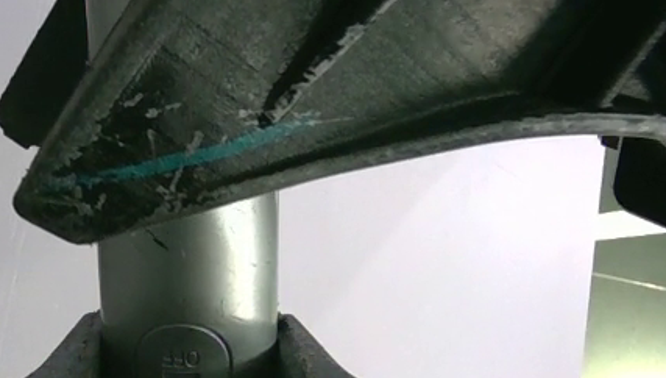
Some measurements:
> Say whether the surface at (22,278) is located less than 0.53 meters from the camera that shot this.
no
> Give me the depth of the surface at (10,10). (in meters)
0.719 meters
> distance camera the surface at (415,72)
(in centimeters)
10.4 centimeters
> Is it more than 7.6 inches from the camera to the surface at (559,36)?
no
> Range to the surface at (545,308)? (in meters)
0.874 meters
